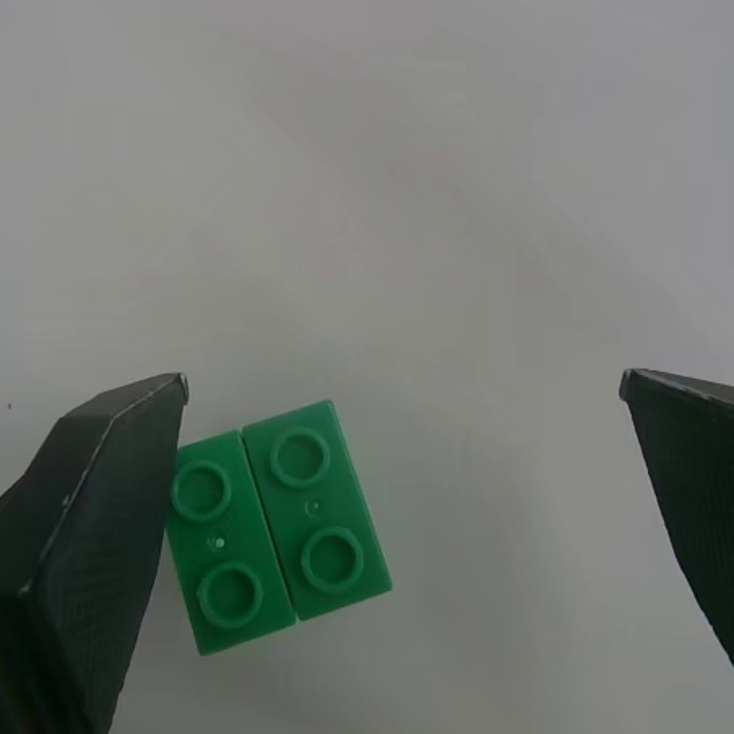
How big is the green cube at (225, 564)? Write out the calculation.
Physical size ≈ 3.0 cm
Endpoints: (190, 446), (248, 638)
Size in pixels = √((248 − 190)² + (638 − 446)²) = 201 px
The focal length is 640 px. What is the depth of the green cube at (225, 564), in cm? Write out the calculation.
Distance from the camera = focal length × physical size ÷ size in pixels = 640 × 3.0 ÷ 201 = 9.6 cm
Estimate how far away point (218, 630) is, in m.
0.095
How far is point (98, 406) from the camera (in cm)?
7.8
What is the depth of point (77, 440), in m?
0.070
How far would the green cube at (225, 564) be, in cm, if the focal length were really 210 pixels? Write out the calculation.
Distance from the camera = focal length × physical size ÷ size in pixels = 210 × 3.0 ÷ 201 = 3.1 cm
